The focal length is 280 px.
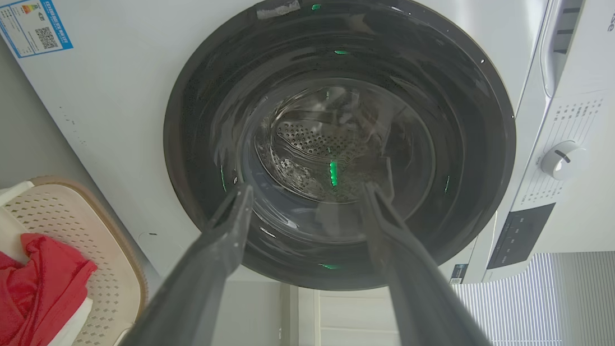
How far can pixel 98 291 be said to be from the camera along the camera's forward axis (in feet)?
1.564

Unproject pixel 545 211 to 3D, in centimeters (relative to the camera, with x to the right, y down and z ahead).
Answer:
(43.8, 7.1, 48.7)

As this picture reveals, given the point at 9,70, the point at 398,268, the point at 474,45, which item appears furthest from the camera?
the point at 9,70

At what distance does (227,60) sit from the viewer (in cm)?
33.1

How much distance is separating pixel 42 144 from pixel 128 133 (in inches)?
6.08

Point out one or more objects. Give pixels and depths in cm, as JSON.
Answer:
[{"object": "basket", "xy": [105, 244], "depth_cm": 43.5}]

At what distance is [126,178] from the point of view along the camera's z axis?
0.505 meters

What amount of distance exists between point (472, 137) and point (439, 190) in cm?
9.7

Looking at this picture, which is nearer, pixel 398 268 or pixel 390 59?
pixel 398 268

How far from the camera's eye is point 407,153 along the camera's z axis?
424 mm

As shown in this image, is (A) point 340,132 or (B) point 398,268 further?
(A) point 340,132

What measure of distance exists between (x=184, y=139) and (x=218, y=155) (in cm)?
5.3

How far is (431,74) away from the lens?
0.320 metres

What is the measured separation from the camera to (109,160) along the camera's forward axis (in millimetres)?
486

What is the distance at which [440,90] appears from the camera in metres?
0.331

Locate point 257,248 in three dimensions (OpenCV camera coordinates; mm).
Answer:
(-95, 143, 518)

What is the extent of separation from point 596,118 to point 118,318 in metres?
0.819

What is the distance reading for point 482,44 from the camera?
31.2cm
